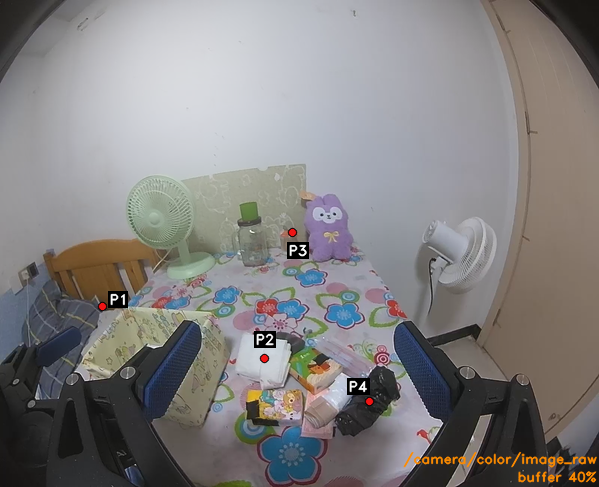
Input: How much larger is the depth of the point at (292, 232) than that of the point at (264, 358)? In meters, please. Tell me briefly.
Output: Roughly 0.403 m.
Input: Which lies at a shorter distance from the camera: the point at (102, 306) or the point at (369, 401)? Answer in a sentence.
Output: It's the point at (369, 401).
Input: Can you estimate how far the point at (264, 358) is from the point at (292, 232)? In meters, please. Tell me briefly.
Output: Roughly 0.462 m.
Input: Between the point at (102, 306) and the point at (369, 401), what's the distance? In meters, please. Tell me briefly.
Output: 1.216 m or so.
